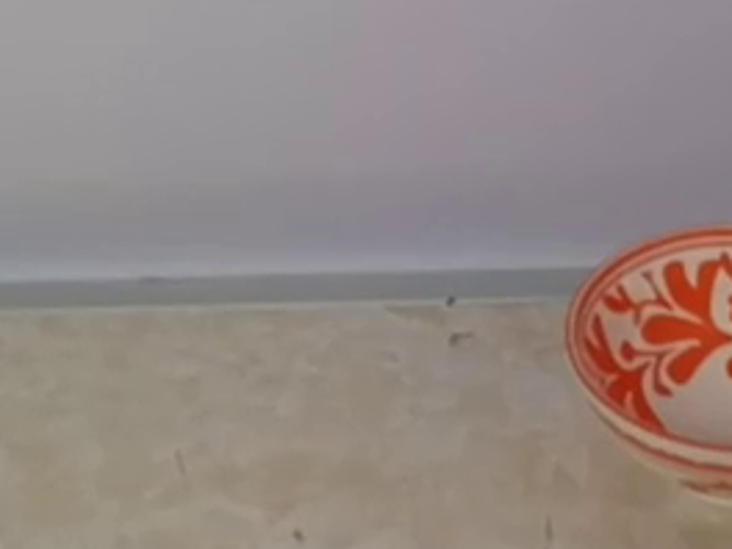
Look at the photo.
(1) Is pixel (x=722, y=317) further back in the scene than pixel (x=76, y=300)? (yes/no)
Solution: No.
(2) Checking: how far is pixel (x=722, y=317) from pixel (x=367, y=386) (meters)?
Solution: About 0.136 m.
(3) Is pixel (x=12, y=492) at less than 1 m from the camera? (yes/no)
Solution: Yes.
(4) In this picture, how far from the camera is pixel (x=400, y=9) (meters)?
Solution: About 0.537 m.
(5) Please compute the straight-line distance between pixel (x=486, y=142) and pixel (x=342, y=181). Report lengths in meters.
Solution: About 0.063 m.
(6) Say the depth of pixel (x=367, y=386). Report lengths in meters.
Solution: About 0.537 m.
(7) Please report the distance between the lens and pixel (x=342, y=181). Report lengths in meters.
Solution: About 0.587 m.
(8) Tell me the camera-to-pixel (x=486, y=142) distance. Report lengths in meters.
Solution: About 0.569 m.
